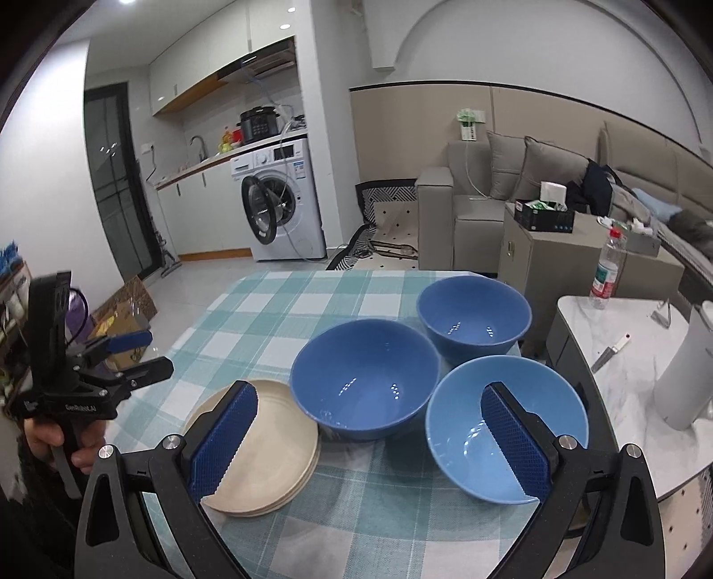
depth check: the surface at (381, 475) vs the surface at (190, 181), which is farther The surface at (190, 181)
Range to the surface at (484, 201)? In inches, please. 58.8 in
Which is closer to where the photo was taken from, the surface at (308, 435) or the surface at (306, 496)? The surface at (306, 496)
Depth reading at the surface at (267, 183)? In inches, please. 61.4 in
